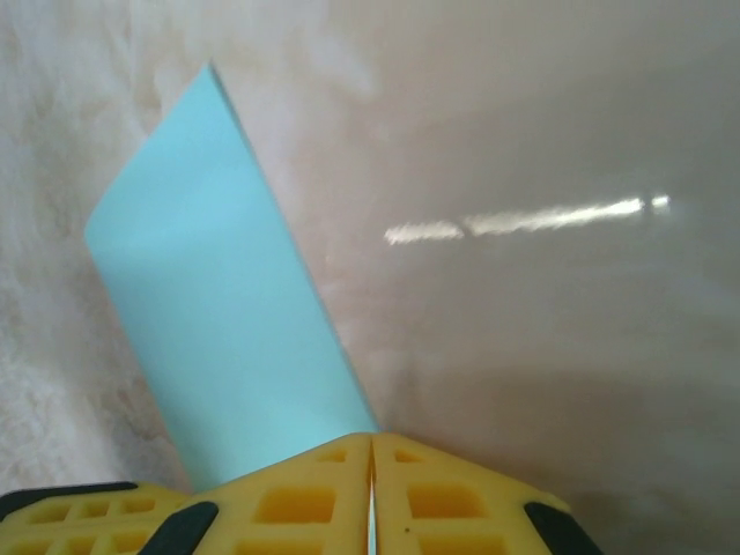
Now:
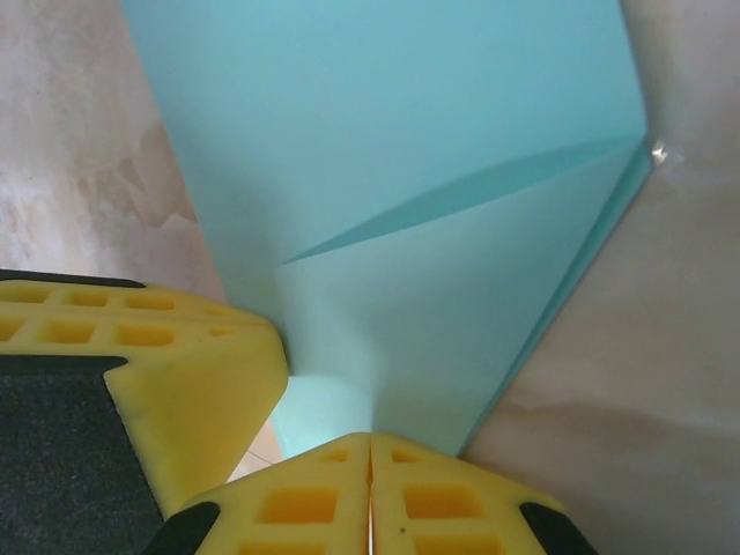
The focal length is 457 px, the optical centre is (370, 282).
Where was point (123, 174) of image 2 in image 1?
[120, 398]
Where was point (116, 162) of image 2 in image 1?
[114, 389]
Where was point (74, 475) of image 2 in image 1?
out of view
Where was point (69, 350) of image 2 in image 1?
out of view
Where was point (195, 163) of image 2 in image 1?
[170, 408]
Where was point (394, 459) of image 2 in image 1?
on the gripper
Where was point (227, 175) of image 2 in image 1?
[190, 421]
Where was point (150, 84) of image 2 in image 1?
[136, 350]
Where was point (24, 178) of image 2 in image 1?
[44, 378]
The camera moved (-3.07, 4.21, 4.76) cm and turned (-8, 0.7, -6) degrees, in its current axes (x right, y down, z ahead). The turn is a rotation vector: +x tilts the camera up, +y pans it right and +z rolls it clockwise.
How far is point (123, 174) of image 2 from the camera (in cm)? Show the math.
Match in image 1: (120, 398)
Lens distortion: small
Corrected for the turn = (120, 398) rotated by (8, -0.7, 6) degrees = (111, 306)
Disparity in y = 306 − 174 = 132 px
Pixels from centre = 306 − 282 = 24 px
Depth = (focal length × move down − pixels from centre × move ahead) / disparity = (457 × 4.21 − 24 × 4.76) / 132 = (1923.97 − 114.24) / 132 = 1809.73 / 132 = 13.7 cm
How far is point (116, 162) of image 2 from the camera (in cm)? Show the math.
Match in image 1: (114, 389)
Lens distortion: small
Corrected for the turn = (114, 389) rotated by (8, -0.7, 6) degrees = (105, 297)
Disparity in y = 297 − 162 = 135 px
Pixels from centre = 297 − 282 = 15 px
Depth = (focal length × move down − pixels from centre × move ahead) / disparity = (457 × 4.21 − 15 × 4.76) / 135 = (1923.97 − 71.4) / 135 = 1852.57 / 135 = 13.7 cm
